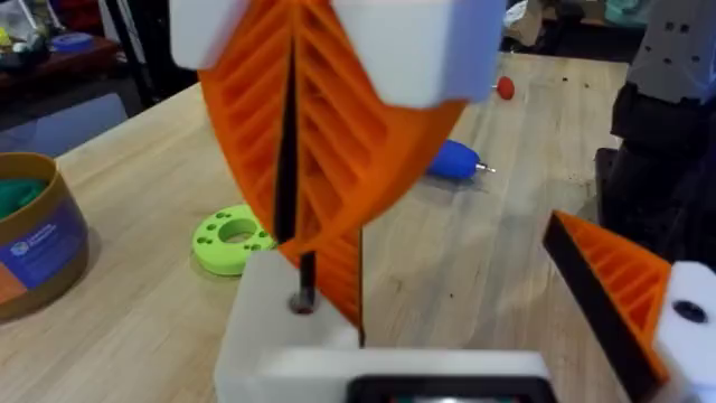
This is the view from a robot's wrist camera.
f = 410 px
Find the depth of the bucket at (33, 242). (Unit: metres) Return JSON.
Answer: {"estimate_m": 0.332}
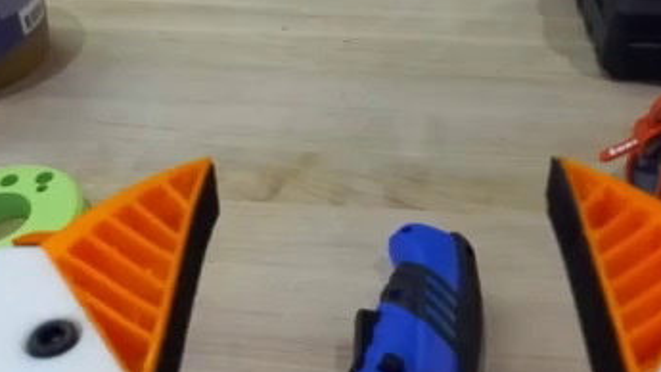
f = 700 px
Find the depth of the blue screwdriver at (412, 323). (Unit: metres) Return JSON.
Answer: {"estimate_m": 0.296}
